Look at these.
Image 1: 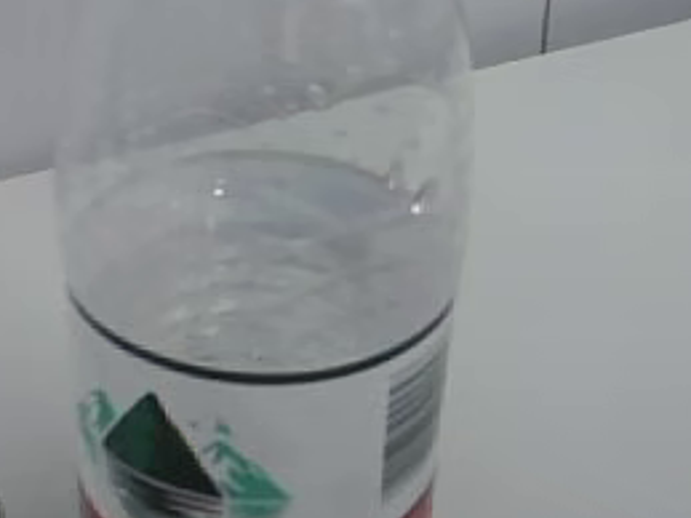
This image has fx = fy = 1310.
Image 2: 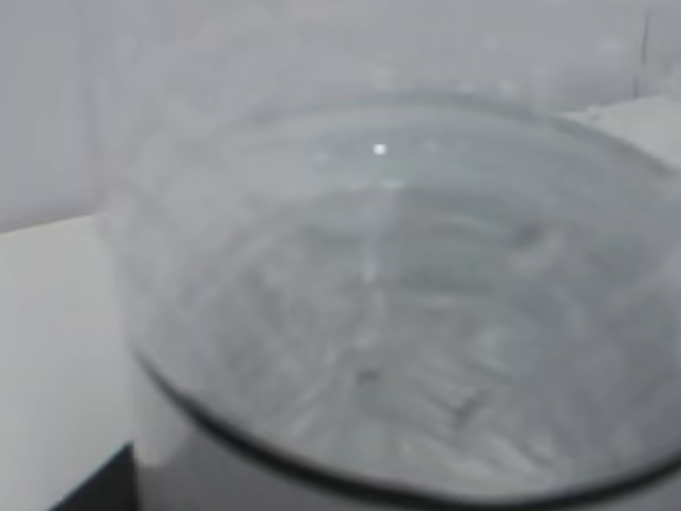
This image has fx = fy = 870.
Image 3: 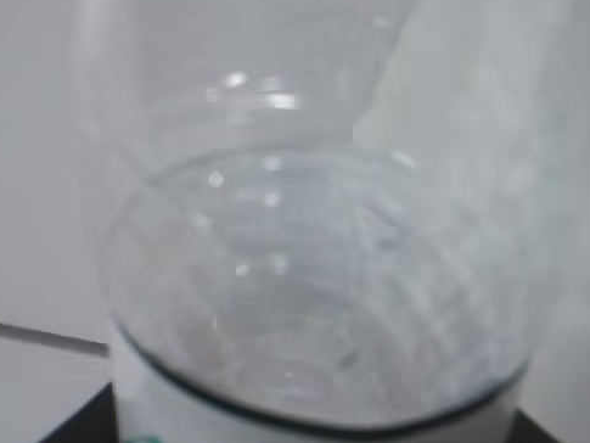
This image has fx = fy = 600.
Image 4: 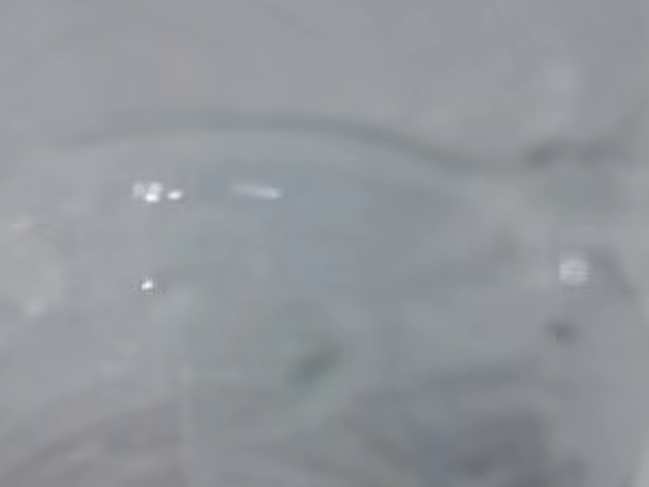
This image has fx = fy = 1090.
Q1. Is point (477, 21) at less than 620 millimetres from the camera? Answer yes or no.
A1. yes

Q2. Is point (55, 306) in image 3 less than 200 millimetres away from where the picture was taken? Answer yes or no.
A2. no

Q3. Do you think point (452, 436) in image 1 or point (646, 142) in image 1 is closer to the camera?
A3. point (452, 436) in image 1

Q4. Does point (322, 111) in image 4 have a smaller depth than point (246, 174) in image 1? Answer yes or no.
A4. no

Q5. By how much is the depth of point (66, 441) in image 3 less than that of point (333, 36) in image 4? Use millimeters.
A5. 258 millimetres

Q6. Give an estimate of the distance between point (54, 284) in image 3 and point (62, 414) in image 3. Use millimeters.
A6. 76 millimetres

